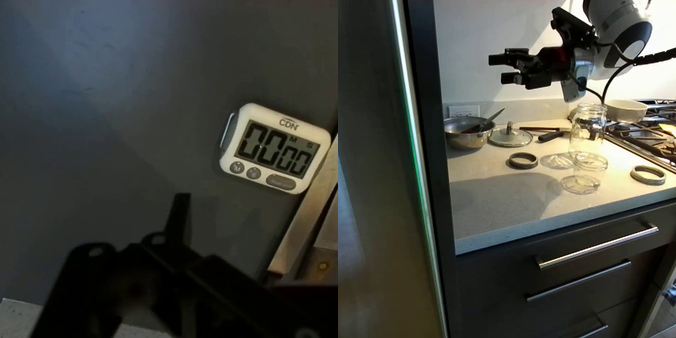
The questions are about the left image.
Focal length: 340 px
Prompt: Looking at the white CDN digital timer at pixel (274,149), how wide is it (meters)?
Response: 0.085

Prompt: Depth of the white CDN digital timer at pixel (274,149) from the viewer (meters)?
Response: 0.280

